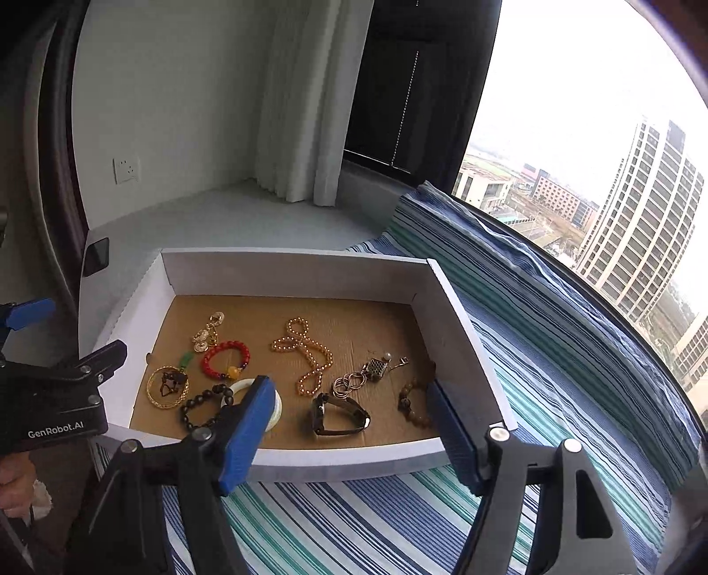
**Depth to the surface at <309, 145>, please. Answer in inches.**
25.5 inches

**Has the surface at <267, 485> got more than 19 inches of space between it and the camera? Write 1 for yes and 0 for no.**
0

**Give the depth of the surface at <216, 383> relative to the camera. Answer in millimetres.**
318 millimetres

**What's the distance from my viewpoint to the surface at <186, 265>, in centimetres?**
37.4 centimetres

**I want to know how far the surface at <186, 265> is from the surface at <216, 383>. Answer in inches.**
7.7 inches

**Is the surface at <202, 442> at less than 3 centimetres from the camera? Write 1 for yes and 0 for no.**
0

